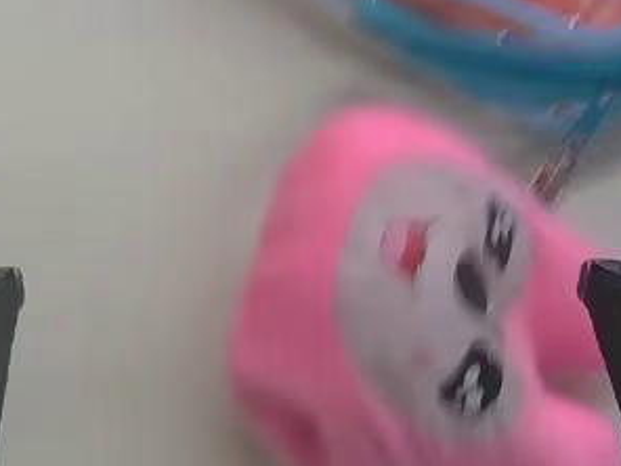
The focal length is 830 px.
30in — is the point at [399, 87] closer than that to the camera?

yes

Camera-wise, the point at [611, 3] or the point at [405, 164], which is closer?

the point at [405, 164]

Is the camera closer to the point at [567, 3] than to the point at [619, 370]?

no

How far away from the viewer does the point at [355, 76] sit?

around 11.0in

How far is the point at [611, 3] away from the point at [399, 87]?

around 2.7in

